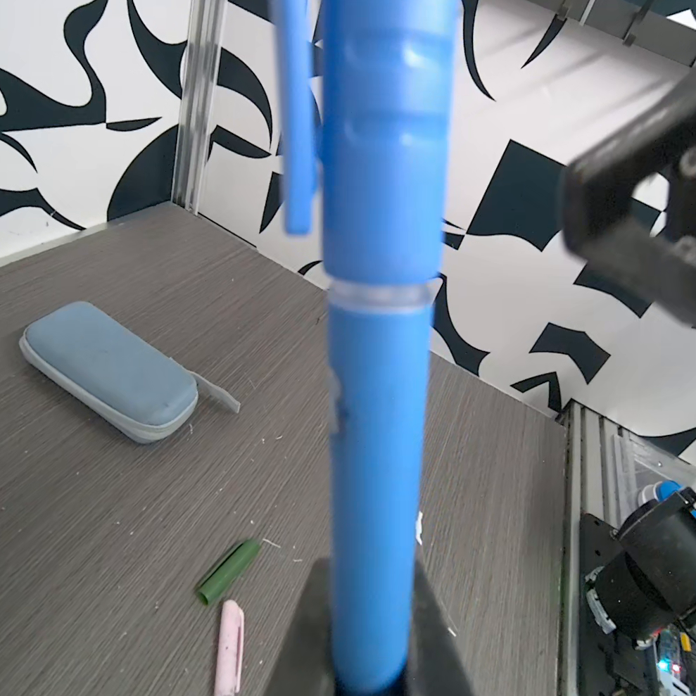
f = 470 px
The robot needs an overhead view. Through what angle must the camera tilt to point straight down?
around 53°
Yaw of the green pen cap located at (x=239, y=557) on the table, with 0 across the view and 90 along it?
around 55°
